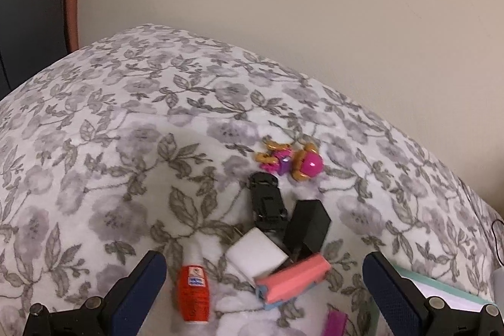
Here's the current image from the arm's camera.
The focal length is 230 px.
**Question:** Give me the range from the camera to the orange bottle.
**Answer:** 18.3 cm

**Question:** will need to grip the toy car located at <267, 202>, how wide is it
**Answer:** 3.3 cm

